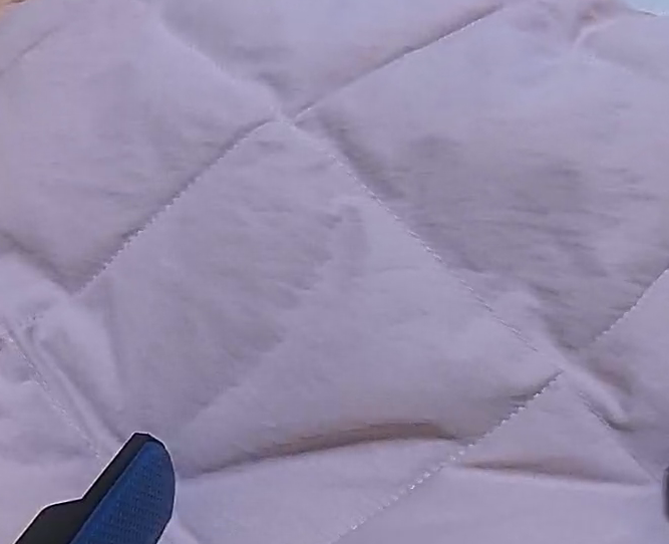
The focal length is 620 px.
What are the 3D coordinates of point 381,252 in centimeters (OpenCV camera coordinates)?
(0.8, -0.4, 11.0)

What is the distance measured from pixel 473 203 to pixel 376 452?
0.048m

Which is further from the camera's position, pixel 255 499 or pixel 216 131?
pixel 216 131

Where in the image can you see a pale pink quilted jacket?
(381, 201)

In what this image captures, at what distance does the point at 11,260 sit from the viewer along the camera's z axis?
120mm

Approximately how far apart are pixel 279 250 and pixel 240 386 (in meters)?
0.025

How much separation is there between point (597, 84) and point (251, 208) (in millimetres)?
77

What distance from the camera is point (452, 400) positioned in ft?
0.328

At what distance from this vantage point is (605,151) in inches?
4.34

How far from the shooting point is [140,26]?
0.137 m

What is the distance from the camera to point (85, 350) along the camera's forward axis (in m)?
0.113

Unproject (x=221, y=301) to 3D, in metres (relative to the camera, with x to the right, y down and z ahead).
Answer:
(-0.021, 0.005, 0.110)

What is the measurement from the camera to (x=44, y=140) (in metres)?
0.124

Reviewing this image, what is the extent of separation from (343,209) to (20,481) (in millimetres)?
80

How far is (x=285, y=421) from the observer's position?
10.3 cm

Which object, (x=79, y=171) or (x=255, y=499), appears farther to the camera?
(x=79, y=171)

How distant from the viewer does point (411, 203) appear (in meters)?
0.112
